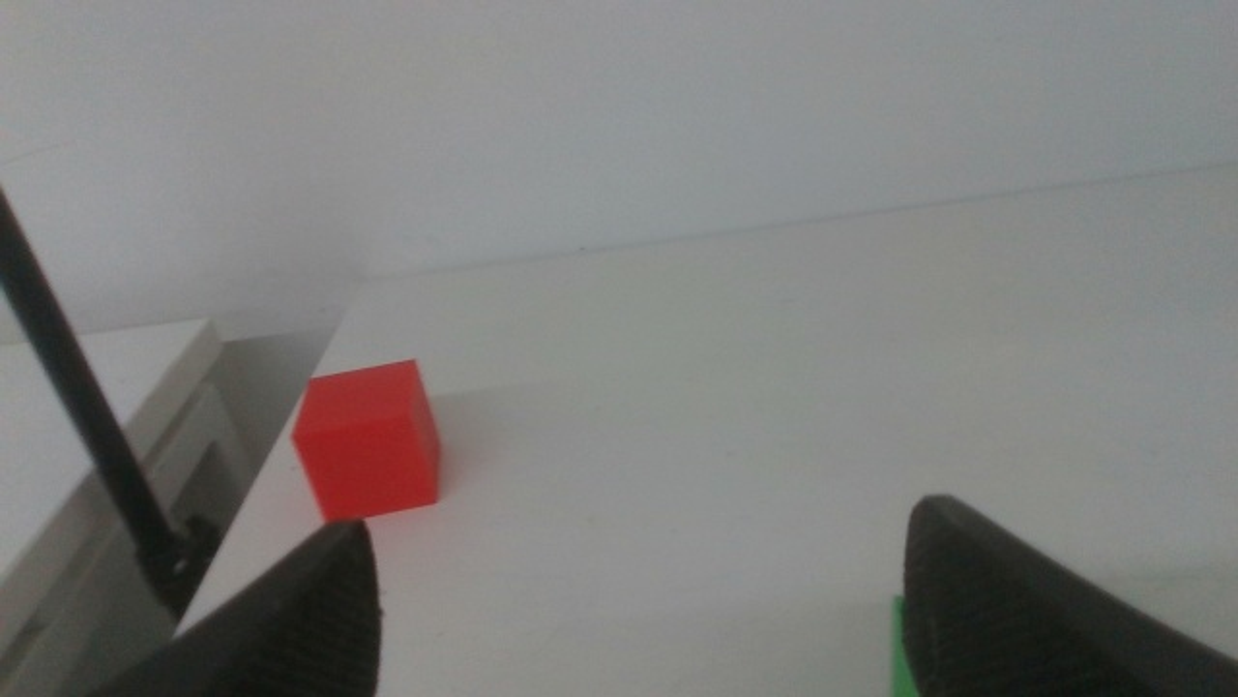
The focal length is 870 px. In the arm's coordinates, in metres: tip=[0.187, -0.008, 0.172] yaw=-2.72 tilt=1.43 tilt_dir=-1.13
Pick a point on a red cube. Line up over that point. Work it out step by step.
Red cube: pixel (370, 440)
Where the gripper would land: below the image
Gap right in the image ≈ -0.133 m
Gap up in the image ≈ 0.241 m
Image right, in the arm's axes = (cos(yaw), sin(yaw)) = (cos(-2.72), sin(-2.72)) = (-0.912, -0.409)
Image up, in the arm's axes = (-sin(yaw), cos(yaw)) = (0.409, -0.912)
Move = gap right × image right + gap up × image up = -0.133 × (-0.912, -0.409) + 0.241 × (0.409, -0.912) = (0.220, -0.165) m
Goal = tip + move = (0.187, -0.008) + (0.220, -0.165) = (0.407, -0.173) m
Distance to move = √(0.220² + (-0.165)²) = 0.275 m
Lined up already (within 0.02 m)? 0.275 ≥ 0.02, so no
